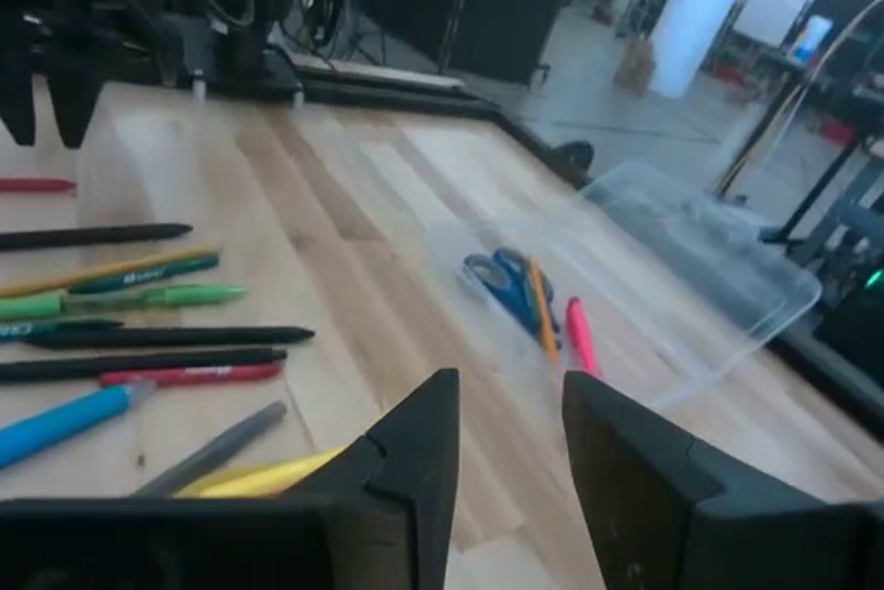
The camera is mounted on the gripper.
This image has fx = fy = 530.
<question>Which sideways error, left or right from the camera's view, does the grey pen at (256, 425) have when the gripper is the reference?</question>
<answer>left</answer>
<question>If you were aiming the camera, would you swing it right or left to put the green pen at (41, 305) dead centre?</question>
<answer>left</answer>
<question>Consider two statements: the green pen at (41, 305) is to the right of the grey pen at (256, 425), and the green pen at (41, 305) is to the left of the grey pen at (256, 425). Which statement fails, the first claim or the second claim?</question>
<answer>the first claim</answer>
